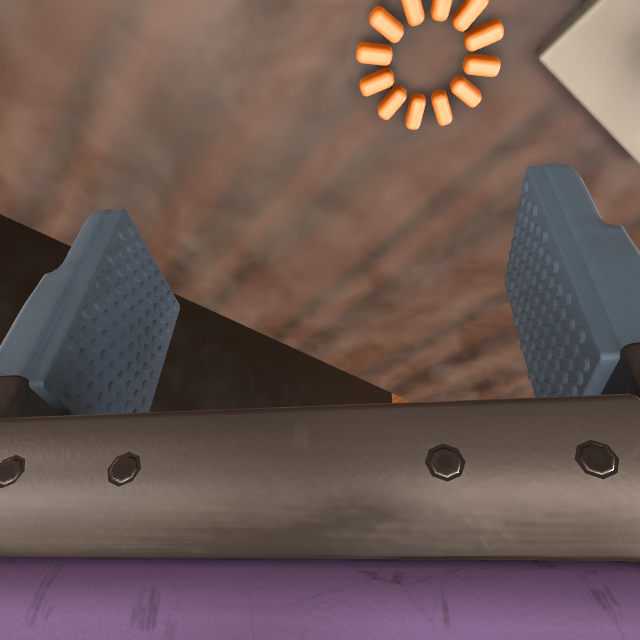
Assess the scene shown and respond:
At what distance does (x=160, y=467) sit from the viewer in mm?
67

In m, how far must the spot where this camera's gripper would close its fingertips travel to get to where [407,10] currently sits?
0.158

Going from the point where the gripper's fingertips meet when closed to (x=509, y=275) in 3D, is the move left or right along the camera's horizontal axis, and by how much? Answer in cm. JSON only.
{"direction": "right", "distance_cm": 4.9}

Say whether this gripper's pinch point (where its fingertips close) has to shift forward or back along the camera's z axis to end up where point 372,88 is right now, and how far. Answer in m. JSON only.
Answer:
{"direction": "forward", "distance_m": 0.121}

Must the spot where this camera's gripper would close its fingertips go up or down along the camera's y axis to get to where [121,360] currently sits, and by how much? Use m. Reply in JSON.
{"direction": "down", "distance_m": 0.029}

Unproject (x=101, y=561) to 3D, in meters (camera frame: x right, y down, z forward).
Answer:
(-0.028, 0.031, 0.062)

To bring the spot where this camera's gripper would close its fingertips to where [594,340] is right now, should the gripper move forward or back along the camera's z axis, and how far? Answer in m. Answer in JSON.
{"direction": "back", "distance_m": 0.052}

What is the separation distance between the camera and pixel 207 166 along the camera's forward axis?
0.992ft

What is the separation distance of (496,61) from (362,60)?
66 mm

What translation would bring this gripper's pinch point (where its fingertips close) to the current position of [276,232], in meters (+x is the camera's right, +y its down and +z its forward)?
(-0.032, -0.041, 0.211)

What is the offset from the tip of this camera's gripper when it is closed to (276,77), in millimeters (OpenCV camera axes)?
(-24, -109, 129)

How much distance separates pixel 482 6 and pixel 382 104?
62mm

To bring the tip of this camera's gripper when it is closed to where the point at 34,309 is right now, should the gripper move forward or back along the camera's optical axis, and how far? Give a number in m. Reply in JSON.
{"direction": "back", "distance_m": 0.028}

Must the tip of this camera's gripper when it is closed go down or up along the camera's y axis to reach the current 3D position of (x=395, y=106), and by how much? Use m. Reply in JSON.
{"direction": "up", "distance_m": 0.093}

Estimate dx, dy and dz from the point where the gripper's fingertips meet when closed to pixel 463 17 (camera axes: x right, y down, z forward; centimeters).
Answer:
(6.4, -11.9, 9.5)

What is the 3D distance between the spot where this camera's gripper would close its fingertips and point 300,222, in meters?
0.209

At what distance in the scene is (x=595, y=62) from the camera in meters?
0.237

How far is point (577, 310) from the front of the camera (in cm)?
8.4

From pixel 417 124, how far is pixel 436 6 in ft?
0.185

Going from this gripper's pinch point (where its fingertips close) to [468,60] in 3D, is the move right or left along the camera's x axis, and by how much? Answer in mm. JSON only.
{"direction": "right", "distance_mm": 71}
